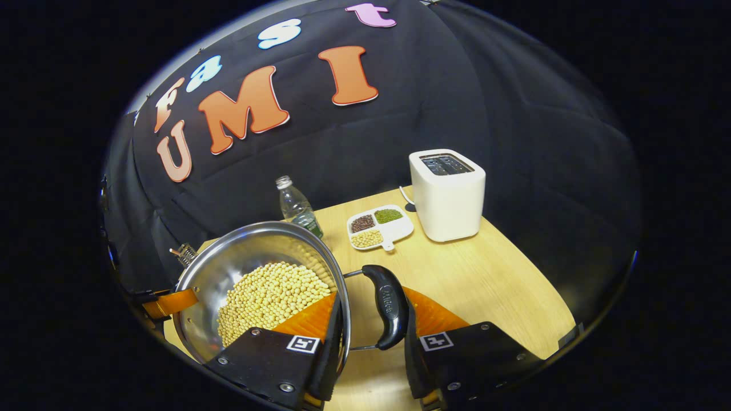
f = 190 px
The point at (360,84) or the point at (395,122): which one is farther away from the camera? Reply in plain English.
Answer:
Given the point at (360,84) and the point at (395,122), the farther one from the lens is the point at (395,122).
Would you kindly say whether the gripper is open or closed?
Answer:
The gripper is open, with a gap between its fingers.
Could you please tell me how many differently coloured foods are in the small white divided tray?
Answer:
Three foods.
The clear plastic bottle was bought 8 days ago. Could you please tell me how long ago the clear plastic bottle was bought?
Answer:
The clear plastic bottle was bought 8 days ago.
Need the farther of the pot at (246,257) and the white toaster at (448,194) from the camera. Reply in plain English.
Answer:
Of the pot at (246,257) and the white toaster at (448,194), the one sitting further away is the white toaster.
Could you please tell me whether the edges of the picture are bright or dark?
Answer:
Dark, nearly black.
